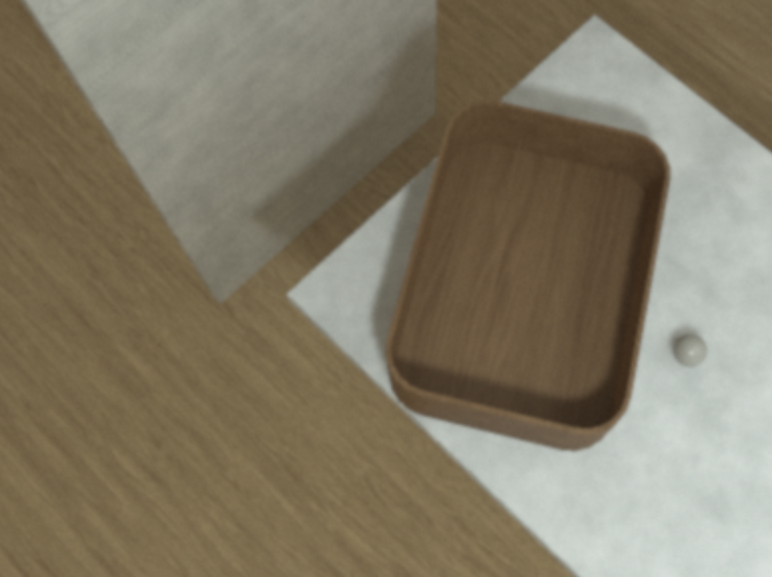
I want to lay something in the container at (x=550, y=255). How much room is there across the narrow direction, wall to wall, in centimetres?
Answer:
approximately 26 centimetres
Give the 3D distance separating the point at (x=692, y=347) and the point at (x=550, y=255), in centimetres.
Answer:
approximately 20 centimetres
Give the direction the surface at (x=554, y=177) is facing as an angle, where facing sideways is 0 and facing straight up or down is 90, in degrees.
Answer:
approximately 90°
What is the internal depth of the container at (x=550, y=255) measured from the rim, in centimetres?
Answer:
approximately 9 centimetres
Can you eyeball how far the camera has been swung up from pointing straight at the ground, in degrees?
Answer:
approximately 20°
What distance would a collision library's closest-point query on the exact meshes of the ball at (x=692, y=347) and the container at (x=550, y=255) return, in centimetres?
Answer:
approximately 5 centimetres
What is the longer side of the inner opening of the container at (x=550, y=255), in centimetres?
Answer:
approximately 36 centimetres
